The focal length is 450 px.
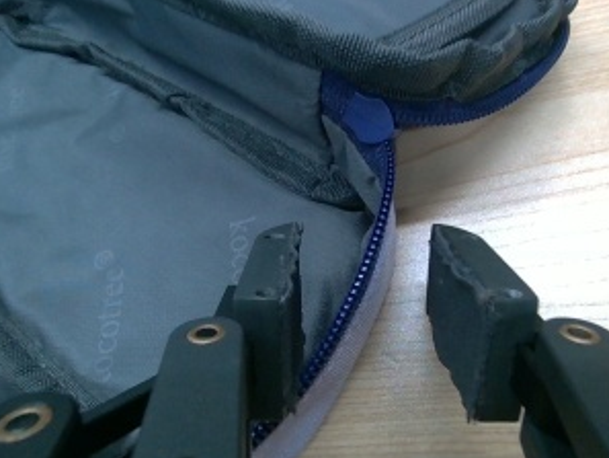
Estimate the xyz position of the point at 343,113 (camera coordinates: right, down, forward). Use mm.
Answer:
(9, -27, 105)

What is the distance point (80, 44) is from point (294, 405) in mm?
167

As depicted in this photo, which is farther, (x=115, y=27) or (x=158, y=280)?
(x=115, y=27)

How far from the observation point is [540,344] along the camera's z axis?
66 millimetres

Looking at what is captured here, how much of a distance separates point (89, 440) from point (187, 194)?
87 mm

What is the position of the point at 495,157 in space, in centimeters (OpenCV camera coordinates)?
(5.9, -2.2, 13.4)

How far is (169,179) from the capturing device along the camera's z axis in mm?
144

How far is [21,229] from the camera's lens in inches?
5.73

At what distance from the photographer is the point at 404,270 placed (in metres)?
0.127

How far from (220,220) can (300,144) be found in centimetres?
3.2

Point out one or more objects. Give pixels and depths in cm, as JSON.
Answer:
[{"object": "blue zipper", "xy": [368, 120], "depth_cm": 10.1}]

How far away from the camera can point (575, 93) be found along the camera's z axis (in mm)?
135

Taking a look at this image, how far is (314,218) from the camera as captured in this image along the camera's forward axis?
4.83 inches

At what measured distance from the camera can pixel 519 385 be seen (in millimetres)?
70

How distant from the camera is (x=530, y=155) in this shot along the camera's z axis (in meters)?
0.131

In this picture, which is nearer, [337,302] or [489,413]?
[489,413]

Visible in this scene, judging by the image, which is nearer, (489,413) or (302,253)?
(489,413)

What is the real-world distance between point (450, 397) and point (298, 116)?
8.3 cm
